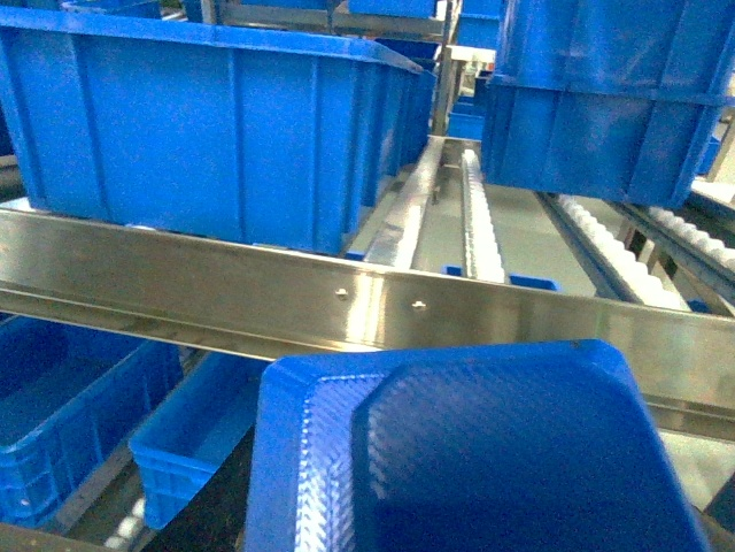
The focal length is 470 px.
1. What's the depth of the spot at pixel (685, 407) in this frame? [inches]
13.6
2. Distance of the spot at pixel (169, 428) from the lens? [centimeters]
75.3
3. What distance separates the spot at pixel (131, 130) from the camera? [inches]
15.2
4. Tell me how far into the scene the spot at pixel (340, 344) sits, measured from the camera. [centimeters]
36.5
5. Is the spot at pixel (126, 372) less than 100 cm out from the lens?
Yes
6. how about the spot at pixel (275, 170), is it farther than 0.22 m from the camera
Yes
